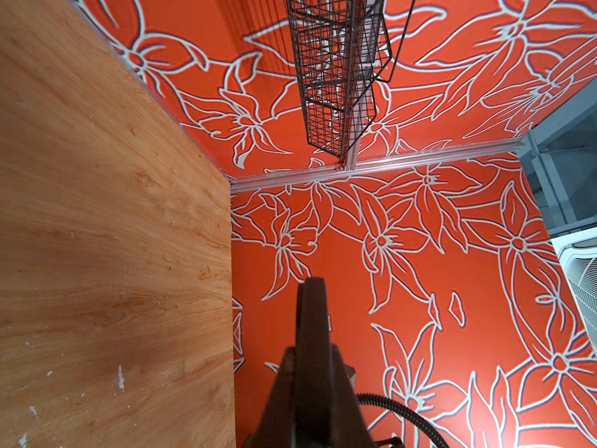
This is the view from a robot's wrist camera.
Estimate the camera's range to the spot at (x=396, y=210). About 0.787 metres.
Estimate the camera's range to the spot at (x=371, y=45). About 0.396 metres.
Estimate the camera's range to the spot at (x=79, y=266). About 0.286 metres.
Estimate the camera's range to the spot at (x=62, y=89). About 0.286 metres.
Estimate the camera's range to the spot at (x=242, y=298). About 0.787 metres.
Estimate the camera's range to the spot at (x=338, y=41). About 0.413 metres.
